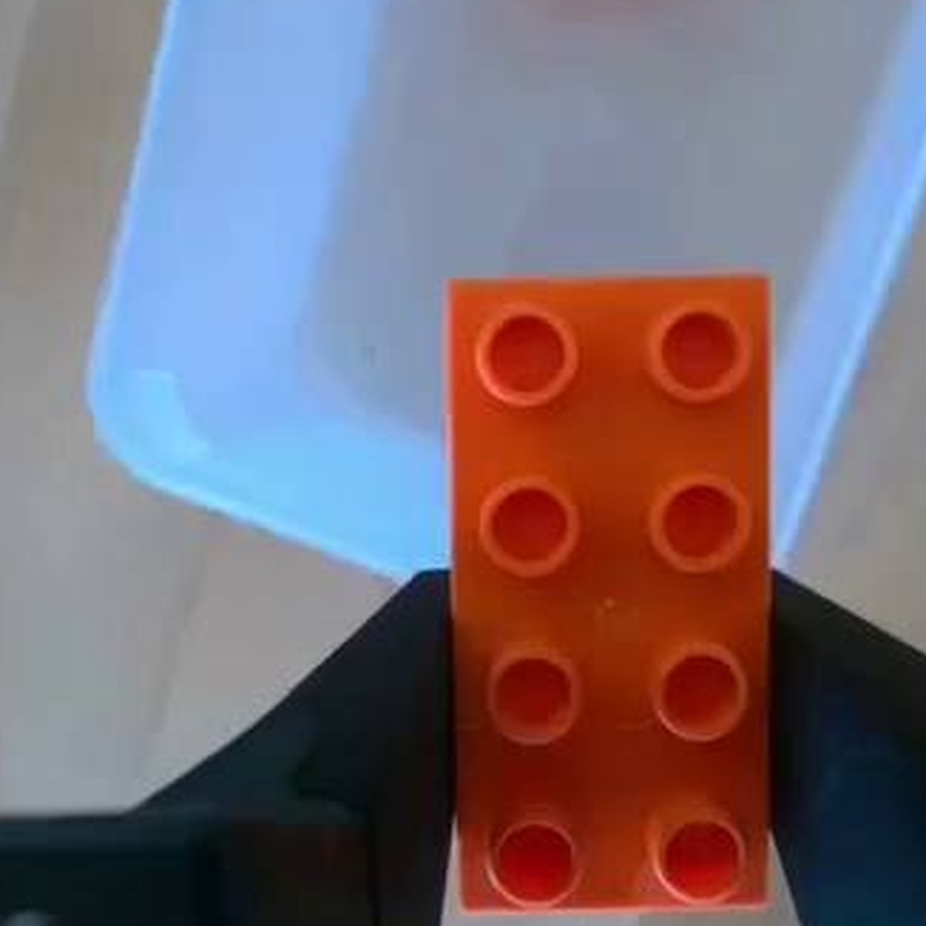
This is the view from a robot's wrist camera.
EE vertical move in image to aim at the orange block at pixel <606, 370>	up
